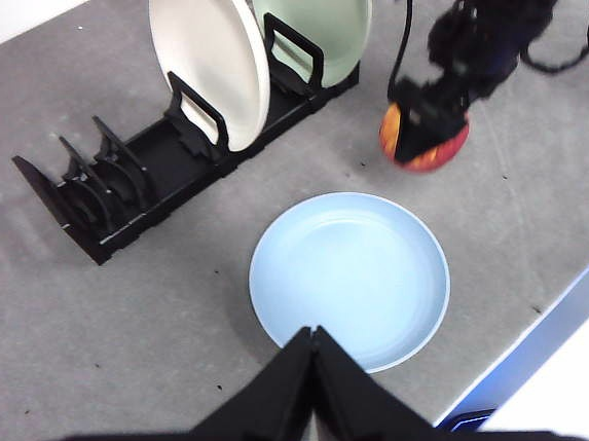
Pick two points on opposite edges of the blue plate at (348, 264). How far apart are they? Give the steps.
Physical size ≈ 20.2 cm
Opposite edges: (255, 249), (446, 305)
Size in pixels = √((446 - 255)² + (305 - 249)²) = 199 px
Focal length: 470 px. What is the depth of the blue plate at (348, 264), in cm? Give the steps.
Distance from the camera = focal length × physical size / size in pixels = 470 × 20.2 / 199 = 47.7 cm
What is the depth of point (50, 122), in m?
0.626
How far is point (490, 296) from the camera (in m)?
0.477
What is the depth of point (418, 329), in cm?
45.6
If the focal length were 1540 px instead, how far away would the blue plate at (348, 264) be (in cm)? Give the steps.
Distance from the camera = focal length × physical size / size in pixels = 1540 × 20.2 / 199 = 156.3 cm
